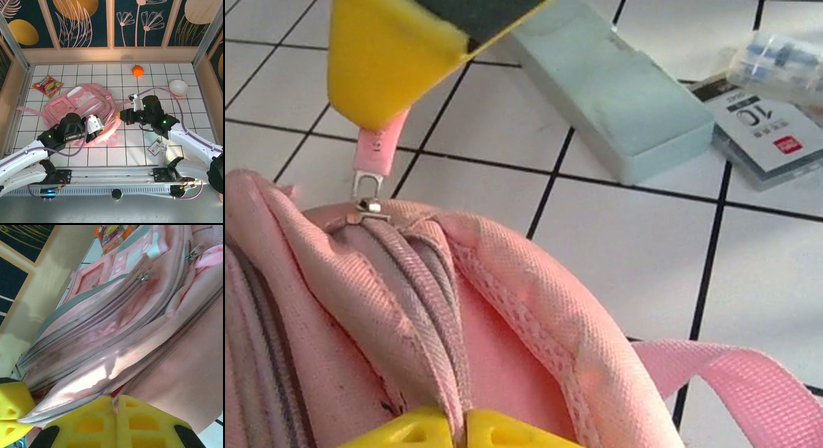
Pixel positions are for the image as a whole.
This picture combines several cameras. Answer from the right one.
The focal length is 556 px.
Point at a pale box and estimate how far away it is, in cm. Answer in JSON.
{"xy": [609, 80], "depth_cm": 36.4}
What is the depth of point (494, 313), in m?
0.131
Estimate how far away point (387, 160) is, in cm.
15.5
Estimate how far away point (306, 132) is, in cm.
44.0
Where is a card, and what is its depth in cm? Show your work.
Pixel: (777, 136)
Opposite edges: (717, 98), (807, 170)
Span in the image = √((807 − 717)² + (170 − 98)²) = 115 px
Real span ≈ 7.0 cm
Distance = focal length × real span ÷ span in the image = 556 × 7.0 ÷ 115 = 33.8 cm
